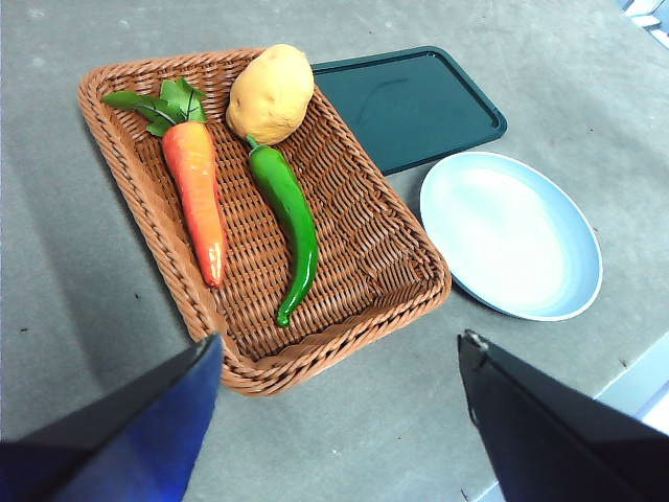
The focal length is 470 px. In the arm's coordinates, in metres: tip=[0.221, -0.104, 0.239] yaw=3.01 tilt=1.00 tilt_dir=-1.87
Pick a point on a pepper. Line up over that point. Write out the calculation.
Pepper: pixel (285, 220)
Where the gripper would land: below the picture
Offset right in the picture ≈ 0.000 m
Offset up in the picture ≈ 0.200 m
Picture right, in the arm's axes = (cos(yaw), sin(yaw)) = (cos(3.01), sin(3.01)) = (-0.991, 0.131)
Picture up, in the arm's axes = (-sin(yaw), cos(yaw)) = (-0.131, -0.991)
Move = offset right · picture right + offset up · picture up = 0.000 · (-0.991, 0.131) + 0.200 · (-0.131, -0.991) = (-0.026, -0.198) m
New position = tip + move = (0.221, -0.104) + (-0.026, -0.198) = (0.195, -0.302) m
Length of the move = √((-0.026)² + (-0.198)²) = 0.200 m
Already lined up (within 0.02 m)? 0.200 ≥ 0.02, so no
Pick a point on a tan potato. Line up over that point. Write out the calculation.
Tan potato: pixel (272, 94)
Where the gripper would land: below the picture
Offset right in the picture ≈ -0.025 m
Offset up in the picture ≈ 0.292 m
Picture right, in the arm's axes = (cos(yaw), sin(yaw)) = (cos(3.01), sin(3.01)) = (-0.991, 0.131)
Picture up, in the arm's axes = (-sin(yaw), cos(yaw)) = (-0.131, -0.991)
Move = offset right · picture right + offset up · picture up = -0.025 · (-0.991, 0.131) + 0.292 · (-0.131, -0.991) = (-0.013, -0.293) m
New position = tip + move = (0.221, -0.104) + (-0.013, -0.293) = (0.208, -0.397) m
Length of the move = √((-0.013)² + (-0.293)²) = 0.293 m
Already lined up (within 0.02 m)? 0.293 ≥ 0.02, so no
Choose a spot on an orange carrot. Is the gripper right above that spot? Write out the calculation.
Orange carrot: pixel (195, 196)
Where the gripper would land: below the picture
Offset right in the picture ≈ -0.072 m
Offset up in the picture ≈ 0.200 m
Picture right, in the arm's axes = (cos(yaw), sin(yaw)) = (cos(3.01), sin(3.01)) = (-0.991, 0.131)
Picture up, in the arm's axes = (-sin(yaw), cos(yaw)) = (-0.131, -0.991)
Move = offset right · picture right + offset up · picture up = -0.072 · (-0.991, 0.131) + 0.200 · (-0.131, -0.991) = (0.045, -0.208) m
New position = tip + move = (0.221, -0.104) + (0.045, -0.208) = (0.266, -0.312) m
Length of the move = √(0.045² + (-0.208)²) = 0.213 m
Lined up (within 0.02 m)? 0.213 ≥ 0.02, so no
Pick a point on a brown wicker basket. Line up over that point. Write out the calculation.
Brown wicker basket: pixel (146, 215)
Where the gripper would land: below the picture
Offset right in the picture ≈ -0.097 m
Offset up in the picture ≈ 0.160 m
Picture right, in the arm's axes = (cos(yaw), sin(yaw)) = (cos(3.01), sin(3.01)) = (-0.991, 0.131)
Picture up, in the arm's axes = (-sin(yaw), cos(yaw)) = (-0.131, -0.991)
Move = offset right · picture right + offset up · picture up = -0.097 · (-0.991, 0.131) + 0.160 · (-0.131, -0.991) = (0.075, -0.171) m
New position = tip + move = (0.221, -0.104) + (0.075, -0.171) = (0.296, -0.275) m
Length of the move = √(0.075² + (-0.171)²) = 0.187 m
Already lined up (within 0.02 m)? 0.187 ≥ 0.02, so no
